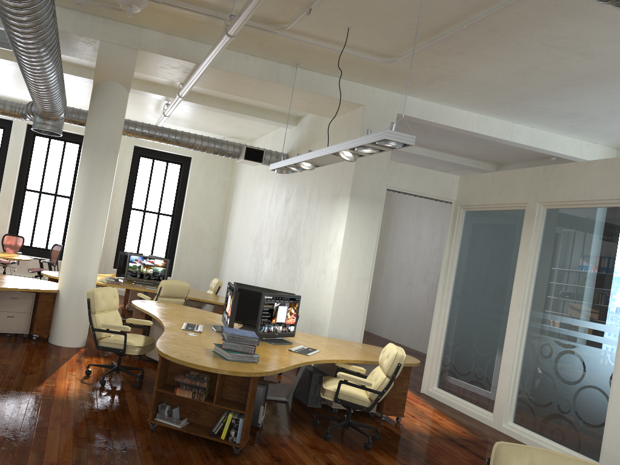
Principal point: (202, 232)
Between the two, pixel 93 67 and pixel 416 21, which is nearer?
pixel 416 21

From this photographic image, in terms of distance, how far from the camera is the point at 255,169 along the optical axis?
12695 mm

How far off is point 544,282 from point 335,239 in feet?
8.94

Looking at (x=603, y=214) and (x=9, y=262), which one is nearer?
(x=603, y=214)

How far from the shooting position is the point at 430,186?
824cm

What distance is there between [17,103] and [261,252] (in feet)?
18.6

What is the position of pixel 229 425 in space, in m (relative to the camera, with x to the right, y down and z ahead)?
(0.22, 1.64, 4.56)

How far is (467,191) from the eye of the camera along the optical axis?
8121mm

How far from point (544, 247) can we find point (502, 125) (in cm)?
265

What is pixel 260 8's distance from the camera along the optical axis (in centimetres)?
607

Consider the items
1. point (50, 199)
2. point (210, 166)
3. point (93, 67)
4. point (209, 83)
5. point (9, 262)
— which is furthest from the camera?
point (50, 199)

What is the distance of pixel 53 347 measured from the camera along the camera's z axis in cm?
722

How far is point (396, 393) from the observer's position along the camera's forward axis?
250 inches

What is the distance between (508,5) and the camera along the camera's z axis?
502cm

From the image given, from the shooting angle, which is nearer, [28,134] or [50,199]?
[28,134]

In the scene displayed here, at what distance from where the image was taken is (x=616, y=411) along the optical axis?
5.44 metres

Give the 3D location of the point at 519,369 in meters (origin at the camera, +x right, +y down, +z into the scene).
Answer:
(3.98, 1.72, 6.75)

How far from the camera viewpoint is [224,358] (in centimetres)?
476

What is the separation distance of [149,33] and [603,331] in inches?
254

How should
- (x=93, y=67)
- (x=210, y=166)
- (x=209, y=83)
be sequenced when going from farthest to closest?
(x=210, y=166) → (x=93, y=67) → (x=209, y=83)

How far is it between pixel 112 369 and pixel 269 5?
4.41 m

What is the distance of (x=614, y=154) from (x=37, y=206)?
12.2m

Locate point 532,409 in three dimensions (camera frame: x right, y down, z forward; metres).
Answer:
(3.98, 2.14, 6.49)
